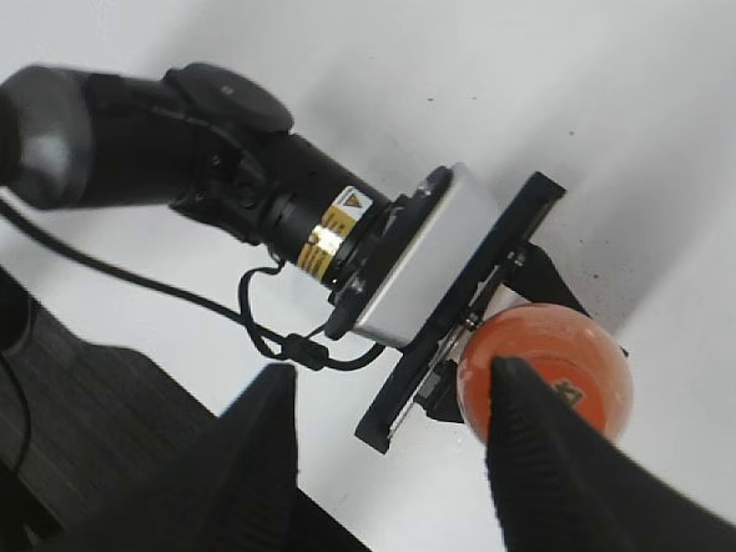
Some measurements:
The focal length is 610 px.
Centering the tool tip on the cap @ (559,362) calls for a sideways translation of 2in to the right.
